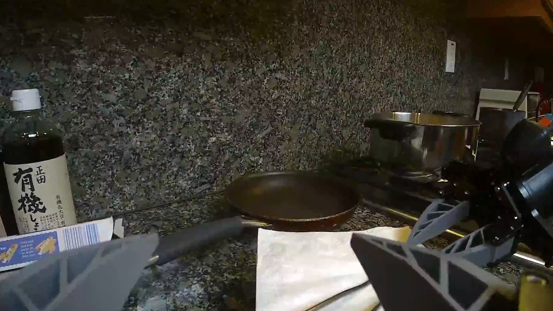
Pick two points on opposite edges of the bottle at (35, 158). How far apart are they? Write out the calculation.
Real size: about 6.5 cm
Edge pixels: (4, 164), (65, 154)
Apparent size = sqrt((65 - 4)^2 + (164 - 154)^2) = 62 px
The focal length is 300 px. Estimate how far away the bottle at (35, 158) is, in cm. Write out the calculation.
Depth = focal length * real size / apparent size = 300 * 6.5 / 62 = 31.5 cm
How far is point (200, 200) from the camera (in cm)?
53.0
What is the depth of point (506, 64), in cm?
140.0
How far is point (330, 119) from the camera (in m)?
0.70
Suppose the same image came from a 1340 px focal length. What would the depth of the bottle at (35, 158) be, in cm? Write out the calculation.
Depth = focal length * real size / apparent size = 1340 * 6.5 / 62 = 140.5 cm
